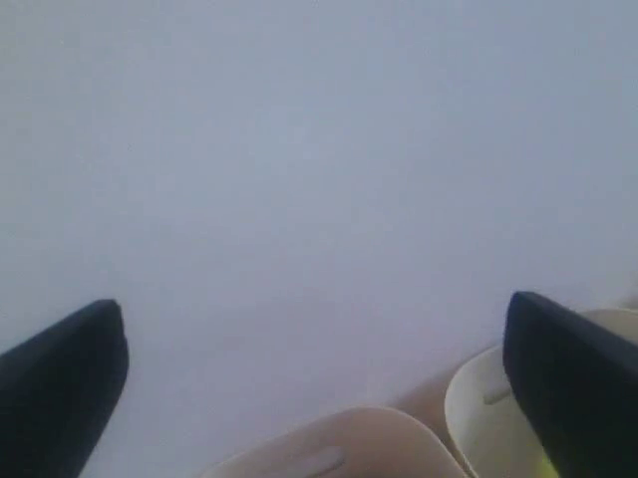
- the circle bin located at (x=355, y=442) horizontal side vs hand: Right.
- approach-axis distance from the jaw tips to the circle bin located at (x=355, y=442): 16.3 cm.
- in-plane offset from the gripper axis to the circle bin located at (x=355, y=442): 2.5 cm to the right and 19.3 cm down.
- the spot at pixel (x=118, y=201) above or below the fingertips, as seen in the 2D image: Above.
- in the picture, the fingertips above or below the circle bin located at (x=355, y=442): Above.
